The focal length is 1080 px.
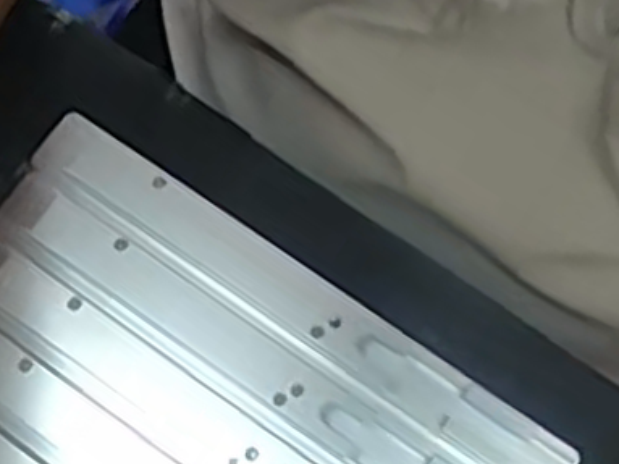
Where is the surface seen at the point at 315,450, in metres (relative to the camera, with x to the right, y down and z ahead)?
(0.002, 0.072, 0.352)

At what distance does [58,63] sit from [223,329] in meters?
0.125

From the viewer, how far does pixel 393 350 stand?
364 millimetres

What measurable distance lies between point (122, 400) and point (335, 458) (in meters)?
0.073

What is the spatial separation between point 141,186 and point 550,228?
0.142 meters

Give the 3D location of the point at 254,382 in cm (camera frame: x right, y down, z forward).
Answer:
(-1.8, 5.0, 35.6)

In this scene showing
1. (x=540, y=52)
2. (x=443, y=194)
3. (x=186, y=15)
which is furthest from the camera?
(x=186, y=15)

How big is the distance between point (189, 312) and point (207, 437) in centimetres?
4.3

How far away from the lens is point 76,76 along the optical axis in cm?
40.5

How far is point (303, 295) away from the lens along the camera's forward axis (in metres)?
0.365

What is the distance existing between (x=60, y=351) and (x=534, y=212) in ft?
0.548

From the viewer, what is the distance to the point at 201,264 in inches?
14.57

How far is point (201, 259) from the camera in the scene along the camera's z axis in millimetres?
370

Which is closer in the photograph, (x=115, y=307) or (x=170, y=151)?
(x=115, y=307)

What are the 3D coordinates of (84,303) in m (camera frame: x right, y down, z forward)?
(-0.076, 0.024, 0.364)

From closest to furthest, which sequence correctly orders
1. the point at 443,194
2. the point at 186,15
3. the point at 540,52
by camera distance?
the point at 540,52
the point at 443,194
the point at 186,15

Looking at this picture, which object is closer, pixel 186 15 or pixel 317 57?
pixel 317 57

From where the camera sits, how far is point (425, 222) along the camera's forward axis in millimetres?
408

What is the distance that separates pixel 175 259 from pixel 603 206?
0.473ft

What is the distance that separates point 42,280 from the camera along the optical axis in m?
0.366

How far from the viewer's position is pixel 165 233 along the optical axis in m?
0.373

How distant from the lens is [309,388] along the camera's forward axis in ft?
1.165

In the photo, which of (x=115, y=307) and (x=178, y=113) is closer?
(x=115, y=307)
